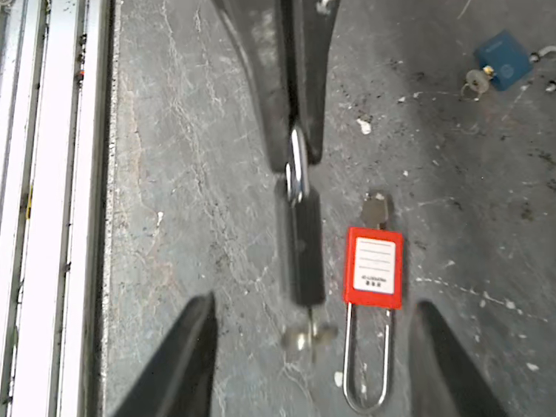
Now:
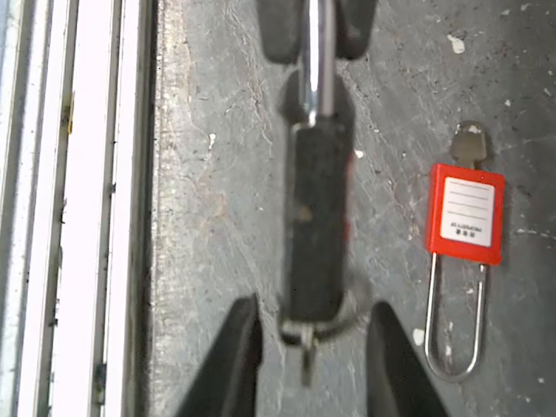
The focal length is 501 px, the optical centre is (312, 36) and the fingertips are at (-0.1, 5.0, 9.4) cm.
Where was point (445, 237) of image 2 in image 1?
[358, 288]
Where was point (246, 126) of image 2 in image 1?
[190, 203]
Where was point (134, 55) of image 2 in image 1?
[89, 145]
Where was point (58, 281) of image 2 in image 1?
[14, 359]
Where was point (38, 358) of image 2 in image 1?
out of view
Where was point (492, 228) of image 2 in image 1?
[394, 278]
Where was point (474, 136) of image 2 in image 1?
[379, 202]
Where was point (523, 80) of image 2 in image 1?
[417, 154]
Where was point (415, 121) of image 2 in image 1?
[332, 192]
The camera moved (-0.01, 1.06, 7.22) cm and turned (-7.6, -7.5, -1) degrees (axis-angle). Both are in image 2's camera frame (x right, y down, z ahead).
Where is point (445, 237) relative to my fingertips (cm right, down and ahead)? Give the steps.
Match in image 1: (358, 288)
Lens distortion: small
Without the rotation = (358, 288) rotated by (7.6, 7.5, 1) degrees = (417, 215)
Disparity in x = 417 - 445 = -28 px
Pixels from centre = 417 - 312 = 105 px
Depth = (focal length * move right - pixels from centre * move ahead) / disparity = (501 * (-0.01) - 105 * 7.22) / (-28) = (-5.01 - 758.1) / (-28) = -763.11 / (-28) = 27.3 cm
Right of the camera ~ 7.3 cm
Down from the camera ~ 10.3 cm
Offset = (right, down, depth) - fingertips = (7.3, 10.3, 27.3) - (-0.1, 5.0, 9.4) = (7.4, 5.3, 17.9) cm
Between the fingers? no
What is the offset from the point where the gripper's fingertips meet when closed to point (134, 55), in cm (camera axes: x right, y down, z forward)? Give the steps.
Match in image 1: (89, 145)
Lens distortion: small
Without the rotation = (89, 145) rotated by (7.6, 7.5, 1) degrees = (166, 70)
Disparity in x = 166 - 134 = 32 px
Pixels from centre = 166 - 312 = -146 px
Depth = (focal length * move right - pixels from centre * move ahead) / disparity = (501 * (-0.01) - (-146) * 7.22) / 32 = (-5.01 - (-1054.12)) / 32 = 1049.11 / 32 = 32.8 cm
Right of the camera = (x - centre x) * depth / focal length = (134 - 312) * 32.8 / 501 = -11.7 cm
Down from the camera = (y - centre y) * depth / focal length = (55 - 36) * 32.8 / 501 = 1.2 cm
Offset = (right, down, depth) - fingertips = (-11.7, 1.2, 32.8) - (-0.1, 5.0, 9.4) = (-11.6, -3.8, 23.4) cm
Between the fingers? no
